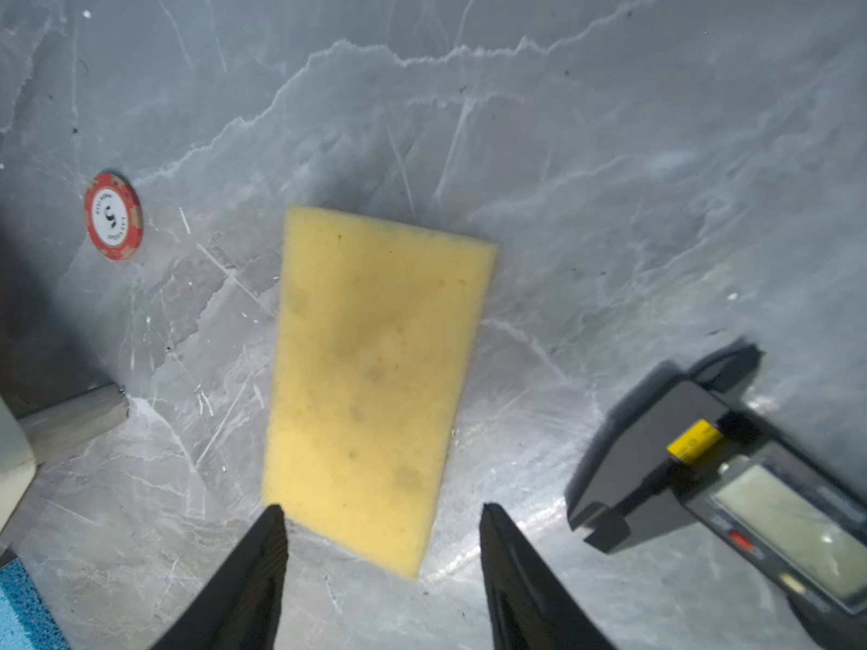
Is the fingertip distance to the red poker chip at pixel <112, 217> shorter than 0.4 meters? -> Yes.
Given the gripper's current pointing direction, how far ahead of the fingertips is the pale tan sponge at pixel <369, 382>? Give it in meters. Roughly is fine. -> 0.04 meters ahead.
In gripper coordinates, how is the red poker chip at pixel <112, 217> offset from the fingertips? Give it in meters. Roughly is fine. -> The gripper should go 0.13 meters left, 0.05 meters up and 0.12 meters forward.
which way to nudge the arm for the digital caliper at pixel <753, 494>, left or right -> From what I can see, right.
